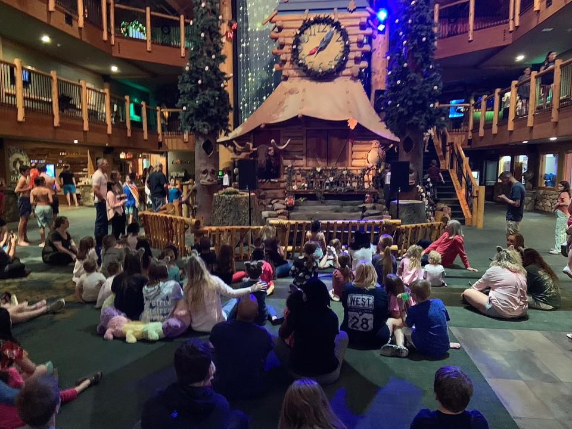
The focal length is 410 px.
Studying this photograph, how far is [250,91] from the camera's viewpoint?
16.0 meters

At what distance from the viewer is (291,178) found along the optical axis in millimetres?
13719

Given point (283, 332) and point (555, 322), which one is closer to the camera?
point (283, 332)

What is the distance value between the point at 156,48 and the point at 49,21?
576 centimetres

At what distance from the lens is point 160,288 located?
4664 millimetres

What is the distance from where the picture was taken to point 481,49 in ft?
55.3

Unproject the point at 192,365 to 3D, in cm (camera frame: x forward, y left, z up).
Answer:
(230, 53, -85)

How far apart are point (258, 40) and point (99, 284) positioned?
12743mm

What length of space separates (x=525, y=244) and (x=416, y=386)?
26.0 ft

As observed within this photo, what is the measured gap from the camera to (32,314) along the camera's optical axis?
5.30 metres

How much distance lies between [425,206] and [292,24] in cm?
776

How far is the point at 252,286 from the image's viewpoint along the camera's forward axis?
4.75 meters

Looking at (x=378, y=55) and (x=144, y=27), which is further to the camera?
(x=144, y=27)

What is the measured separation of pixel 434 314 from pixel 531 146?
56.6 ft

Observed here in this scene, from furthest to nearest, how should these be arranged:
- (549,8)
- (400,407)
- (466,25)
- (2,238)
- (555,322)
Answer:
1. (466,25)
2. (549,8)
3. (2,238)
4. (555,322)
5. (400,407)

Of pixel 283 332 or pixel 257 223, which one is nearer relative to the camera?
pixel 283 332

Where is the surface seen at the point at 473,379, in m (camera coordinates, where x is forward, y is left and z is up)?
(3.85, -1.77, -1.55)

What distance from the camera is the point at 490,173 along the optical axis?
2188 cm

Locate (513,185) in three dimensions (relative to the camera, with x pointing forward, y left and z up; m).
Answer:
(8.59, -4.78, 0.62)

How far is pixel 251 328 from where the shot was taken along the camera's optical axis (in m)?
3.33

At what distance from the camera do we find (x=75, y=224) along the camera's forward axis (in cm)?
1282

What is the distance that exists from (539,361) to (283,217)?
7356 mm

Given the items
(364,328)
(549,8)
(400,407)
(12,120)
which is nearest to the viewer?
(400,407)
